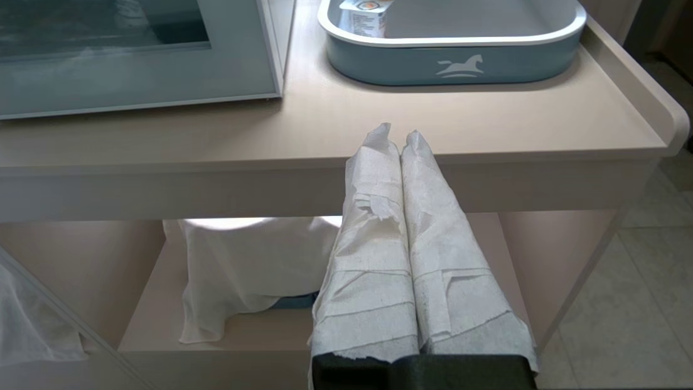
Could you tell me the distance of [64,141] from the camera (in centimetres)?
47.5

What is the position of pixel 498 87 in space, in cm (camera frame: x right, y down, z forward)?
(18.9, -13.4, 49.5)

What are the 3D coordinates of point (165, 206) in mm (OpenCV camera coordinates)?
(-214, 13, 488)

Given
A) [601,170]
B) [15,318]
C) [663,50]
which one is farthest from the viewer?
[663,50]

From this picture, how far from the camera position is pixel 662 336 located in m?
1.15

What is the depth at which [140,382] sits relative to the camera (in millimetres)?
935

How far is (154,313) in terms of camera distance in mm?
880

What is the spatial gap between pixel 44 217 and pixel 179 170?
21.4 cm

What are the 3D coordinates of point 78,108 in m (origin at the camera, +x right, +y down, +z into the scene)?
(-0.316, -0.102, 0.488)

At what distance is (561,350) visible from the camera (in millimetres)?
1150

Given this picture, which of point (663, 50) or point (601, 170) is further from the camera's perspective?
point (663, 50)

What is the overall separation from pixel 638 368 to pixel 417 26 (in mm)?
1130

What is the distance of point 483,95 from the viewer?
0.49 metres

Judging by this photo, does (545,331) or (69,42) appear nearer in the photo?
(69,42)

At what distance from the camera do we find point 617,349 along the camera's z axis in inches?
44.93

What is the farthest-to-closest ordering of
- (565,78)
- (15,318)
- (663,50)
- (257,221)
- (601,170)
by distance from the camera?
(663,50) → (15,318) → (257,221) → (565,78) → (601,170)

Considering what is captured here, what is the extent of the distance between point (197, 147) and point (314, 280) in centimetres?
39.0

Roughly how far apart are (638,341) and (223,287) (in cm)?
116.7

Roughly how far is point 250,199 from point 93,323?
51.7 centimetres

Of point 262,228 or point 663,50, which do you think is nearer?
point 262,228

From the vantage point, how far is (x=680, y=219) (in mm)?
1403

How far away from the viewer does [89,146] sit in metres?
0.47

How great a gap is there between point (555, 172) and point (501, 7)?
366 millimetres
